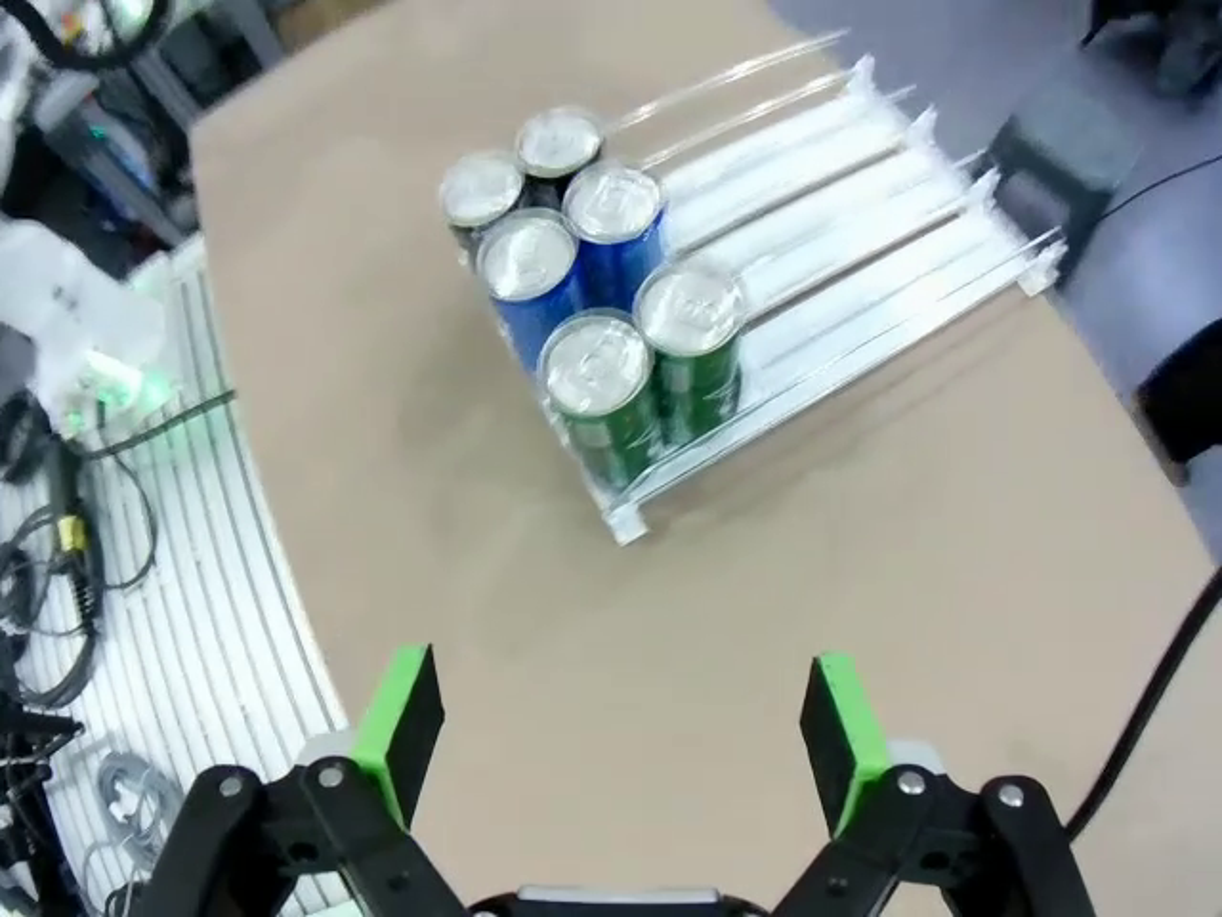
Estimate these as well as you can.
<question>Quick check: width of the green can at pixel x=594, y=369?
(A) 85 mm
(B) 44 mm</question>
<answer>(B)</answer>
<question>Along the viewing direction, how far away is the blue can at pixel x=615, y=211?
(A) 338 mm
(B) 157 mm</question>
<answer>(A)</answer>
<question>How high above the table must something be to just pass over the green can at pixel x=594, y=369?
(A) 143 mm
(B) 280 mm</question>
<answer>(A)</answer>
